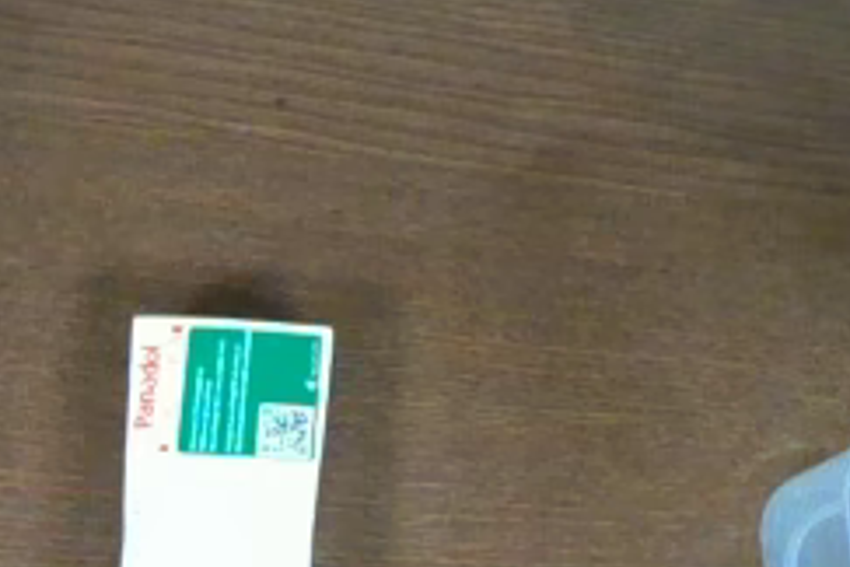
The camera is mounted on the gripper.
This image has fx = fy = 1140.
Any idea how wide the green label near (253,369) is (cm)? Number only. 3.4
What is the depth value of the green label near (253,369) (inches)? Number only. 11.3
